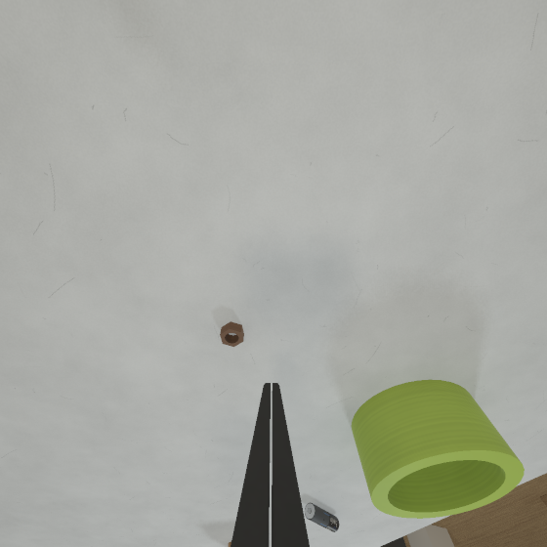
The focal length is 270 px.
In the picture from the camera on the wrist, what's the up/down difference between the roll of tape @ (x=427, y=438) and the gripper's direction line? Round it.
down: 8 cm
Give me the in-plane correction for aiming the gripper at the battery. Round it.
right: 5 cm; down: 28 cm
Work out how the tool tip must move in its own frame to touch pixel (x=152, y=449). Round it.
left: 10 cm; down: 16 cm; forward: 6 cm
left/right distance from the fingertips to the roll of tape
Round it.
right: 10 cm
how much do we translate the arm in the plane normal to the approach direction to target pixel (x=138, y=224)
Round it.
left: 6 cm; up: 5 cm
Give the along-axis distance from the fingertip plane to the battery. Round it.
around 6 cm
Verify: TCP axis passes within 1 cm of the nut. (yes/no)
no
